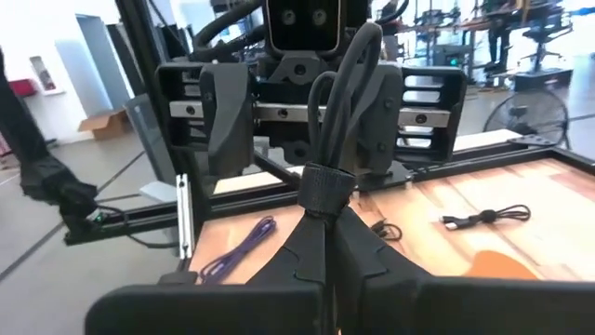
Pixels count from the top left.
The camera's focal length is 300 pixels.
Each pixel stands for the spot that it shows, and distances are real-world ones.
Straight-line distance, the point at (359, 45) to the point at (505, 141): 73cm.
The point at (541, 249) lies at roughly 40cm from the camera.
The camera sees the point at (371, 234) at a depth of 8cm.
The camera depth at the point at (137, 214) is 63cm.
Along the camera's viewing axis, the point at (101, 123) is 484cm out.
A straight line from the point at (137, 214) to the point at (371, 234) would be 66cm long.
